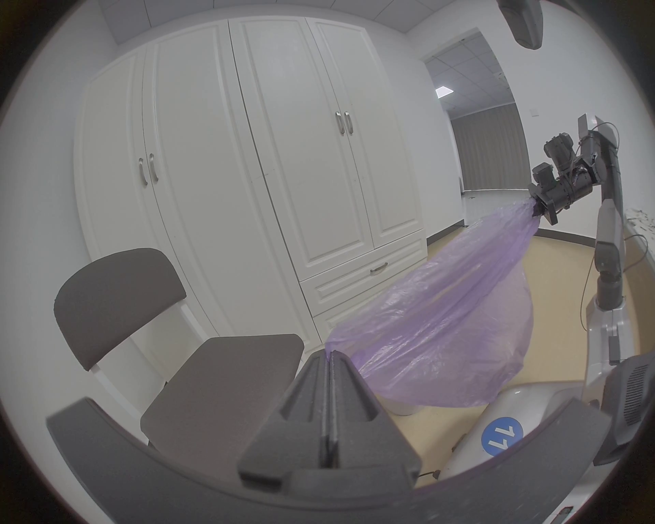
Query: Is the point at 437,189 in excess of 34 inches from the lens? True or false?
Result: True.
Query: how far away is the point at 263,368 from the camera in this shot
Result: Roughly 13.6 inches.
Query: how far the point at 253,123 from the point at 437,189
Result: Roughly 80.0 inches.
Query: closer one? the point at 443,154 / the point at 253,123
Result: The point at 253,123.
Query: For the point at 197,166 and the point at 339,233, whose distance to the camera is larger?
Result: The point at 339,233.
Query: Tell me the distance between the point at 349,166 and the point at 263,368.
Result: Roughly 30.9 inches.
